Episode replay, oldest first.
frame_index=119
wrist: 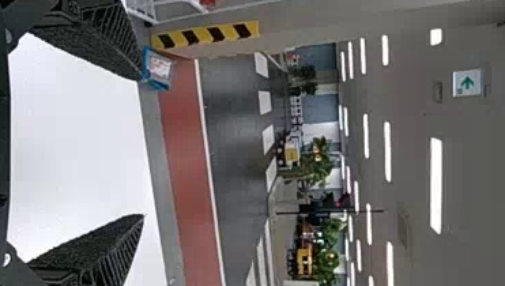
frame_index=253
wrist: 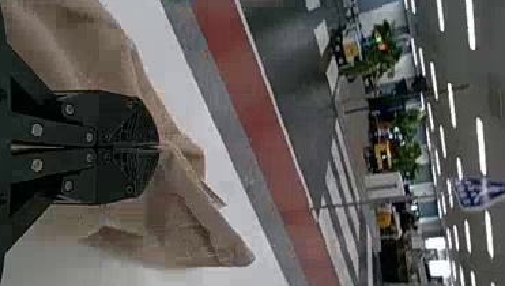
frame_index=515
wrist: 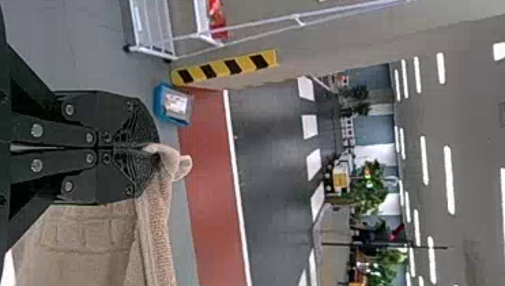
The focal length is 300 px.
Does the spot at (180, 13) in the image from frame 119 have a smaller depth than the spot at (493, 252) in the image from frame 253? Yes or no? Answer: yes
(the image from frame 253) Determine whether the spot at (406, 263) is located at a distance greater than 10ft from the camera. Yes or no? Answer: yes
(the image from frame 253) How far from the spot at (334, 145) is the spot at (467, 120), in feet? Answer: 11.3ft
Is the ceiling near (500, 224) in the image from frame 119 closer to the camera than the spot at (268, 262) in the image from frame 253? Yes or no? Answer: no
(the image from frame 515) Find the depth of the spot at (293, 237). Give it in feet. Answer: 16.0ft
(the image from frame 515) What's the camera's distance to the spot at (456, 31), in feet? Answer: 5.4ft
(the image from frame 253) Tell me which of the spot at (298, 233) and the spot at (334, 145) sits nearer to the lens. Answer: the spot at (298, 233)
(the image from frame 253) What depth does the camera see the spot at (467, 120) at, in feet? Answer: 21.5ft
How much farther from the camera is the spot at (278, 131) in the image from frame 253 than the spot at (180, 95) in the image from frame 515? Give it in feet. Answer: 3.8ft
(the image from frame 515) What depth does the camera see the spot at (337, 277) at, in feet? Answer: 28.0ft
